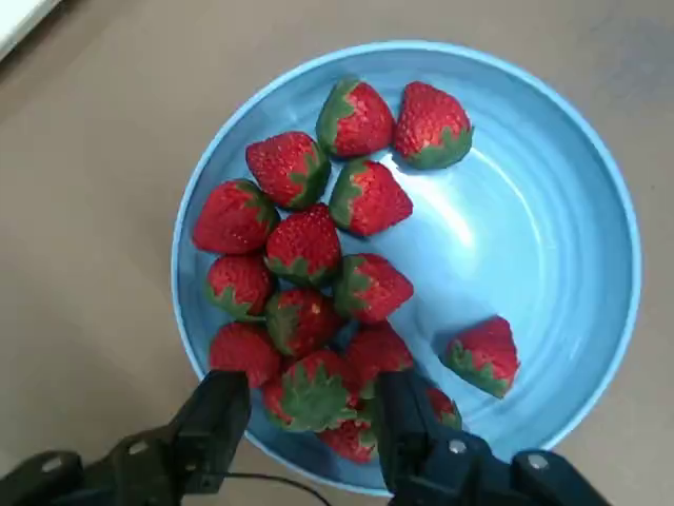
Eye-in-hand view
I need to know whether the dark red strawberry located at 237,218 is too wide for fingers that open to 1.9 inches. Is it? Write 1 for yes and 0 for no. 0
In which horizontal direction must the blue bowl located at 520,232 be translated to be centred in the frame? Left.
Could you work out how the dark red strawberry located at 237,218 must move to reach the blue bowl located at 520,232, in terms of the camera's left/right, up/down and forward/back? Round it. Right: 5 inches; down: 0 inches; forward: 1 inch.
